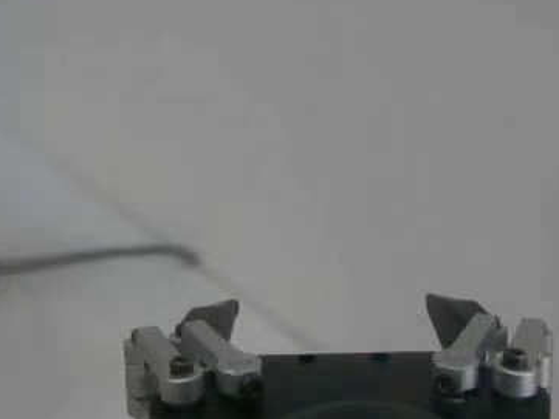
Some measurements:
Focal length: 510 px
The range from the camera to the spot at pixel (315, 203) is 50.0 centimetres.
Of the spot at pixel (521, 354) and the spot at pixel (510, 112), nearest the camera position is the spot at pixel (521, 354).
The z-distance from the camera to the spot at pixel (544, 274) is 38.1 centimetres.
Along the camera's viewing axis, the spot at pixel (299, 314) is 49.7 centimetres out.
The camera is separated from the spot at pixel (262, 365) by 17.1 centimetres.
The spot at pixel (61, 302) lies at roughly 42.5 centimetres from the camera.
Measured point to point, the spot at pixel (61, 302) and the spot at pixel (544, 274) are 38.0 centimetres apart.
